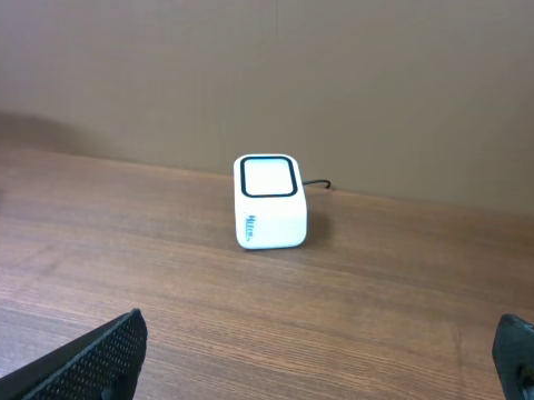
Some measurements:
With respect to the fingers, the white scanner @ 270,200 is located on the left.
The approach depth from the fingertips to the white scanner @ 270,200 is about 33.6 centimeters.
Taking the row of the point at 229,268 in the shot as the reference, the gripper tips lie below it.
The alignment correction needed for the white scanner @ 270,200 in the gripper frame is 6.4 centimeters to the left and 11.7 centimeters down.
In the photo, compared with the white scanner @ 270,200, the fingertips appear lower.
